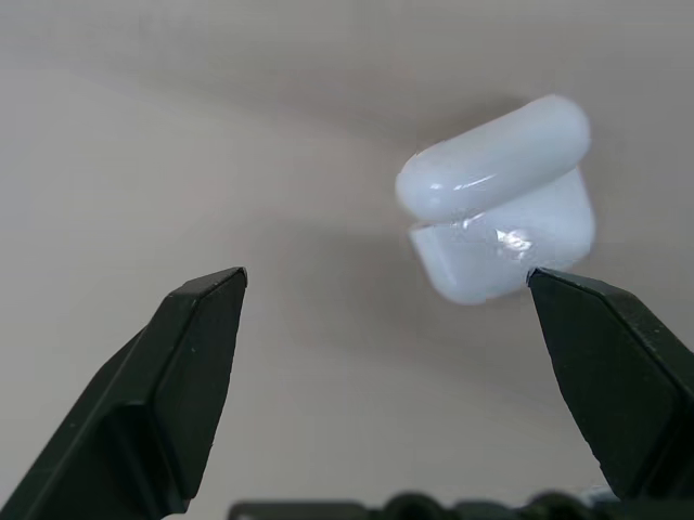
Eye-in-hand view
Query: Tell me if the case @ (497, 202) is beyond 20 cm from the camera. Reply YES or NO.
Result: NO
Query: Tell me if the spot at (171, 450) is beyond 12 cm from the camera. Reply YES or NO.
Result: NO
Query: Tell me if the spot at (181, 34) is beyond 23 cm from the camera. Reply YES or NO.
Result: NO
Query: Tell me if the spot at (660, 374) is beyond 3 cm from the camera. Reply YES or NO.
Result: YES
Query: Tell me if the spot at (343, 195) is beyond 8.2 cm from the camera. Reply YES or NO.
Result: YES
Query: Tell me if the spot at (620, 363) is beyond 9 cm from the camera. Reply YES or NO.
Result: NO
